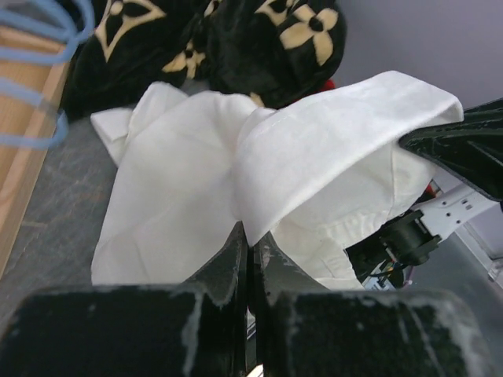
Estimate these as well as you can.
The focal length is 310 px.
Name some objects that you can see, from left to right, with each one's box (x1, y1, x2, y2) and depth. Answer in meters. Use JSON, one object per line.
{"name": "wooden box", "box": [0, 27, 68, 276], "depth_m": 0.398}
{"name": "black floral fabric", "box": [62, 0, 347, 119], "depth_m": 0.569}

